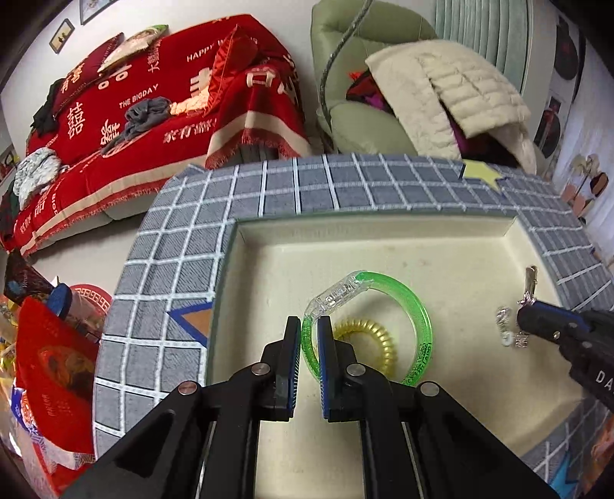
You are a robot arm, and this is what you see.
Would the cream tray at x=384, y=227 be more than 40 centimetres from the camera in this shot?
No.
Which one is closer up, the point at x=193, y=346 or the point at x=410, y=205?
The point at x=193, y=346.
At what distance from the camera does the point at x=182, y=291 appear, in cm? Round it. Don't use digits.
Eighteen centimetres.
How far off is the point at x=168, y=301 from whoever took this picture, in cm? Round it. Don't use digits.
Eighteen centimetres.
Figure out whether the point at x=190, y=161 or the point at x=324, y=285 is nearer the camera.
The point at x=324, y=285.
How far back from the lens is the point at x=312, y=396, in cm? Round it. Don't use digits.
Thirteen centimetres.
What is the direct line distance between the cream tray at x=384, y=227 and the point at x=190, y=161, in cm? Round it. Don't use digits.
Seventy-nine centimetres.
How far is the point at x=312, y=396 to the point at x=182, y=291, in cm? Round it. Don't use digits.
Fourteen centimetres.
